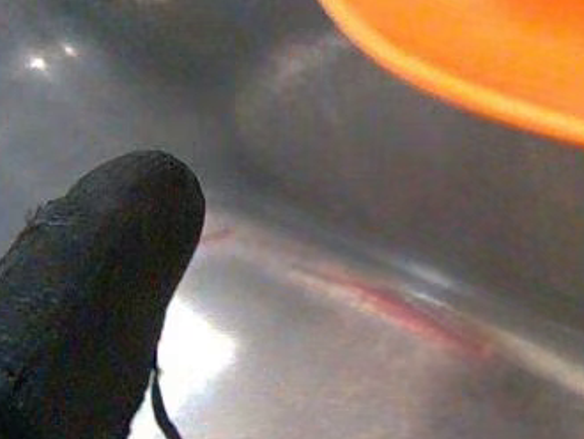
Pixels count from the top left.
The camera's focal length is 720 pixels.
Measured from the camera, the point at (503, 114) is 8.9 cm away.
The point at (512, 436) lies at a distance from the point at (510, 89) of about 18.7 cm.
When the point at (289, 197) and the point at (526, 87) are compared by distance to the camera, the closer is the point at (526, 87).
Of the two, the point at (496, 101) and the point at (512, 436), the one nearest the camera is the point at (496, 101).
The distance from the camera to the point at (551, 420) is 24.4 cm.
